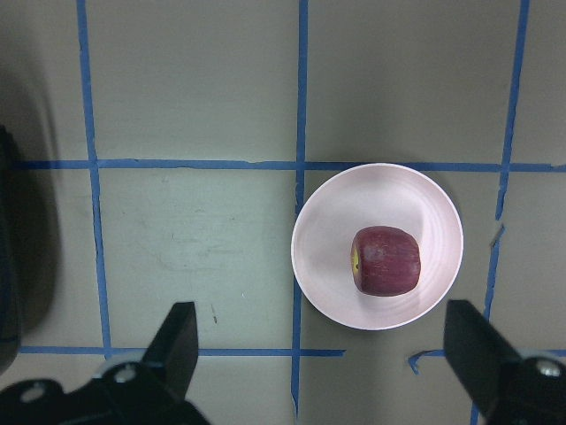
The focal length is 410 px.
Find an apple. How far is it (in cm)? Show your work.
Location: (386, 258)
Edges: (386, 227), (386, 296)
Span in pixels = 296 - 227 = 69 px
Physical span: about 7.2 cm
Distance from the camera = focal length * physical span / span in pixels = 410 * 7.2 / 69 = 42.8 cm
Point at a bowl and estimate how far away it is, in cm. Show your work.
Location: (368, 195)
Edges: (316, 307), (438, 185)
Span in pixels = sqrt((438 - 316)^2 + (307 - 185)^2) = 173 px
Physical span: about 19.6 cm
Distance from the camera = focal length * physical span / span in pixels = 410 * 19.6 / 173 = 46.5 cm
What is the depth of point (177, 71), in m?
0.456
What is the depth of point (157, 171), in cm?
47.8
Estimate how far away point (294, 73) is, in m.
0.459
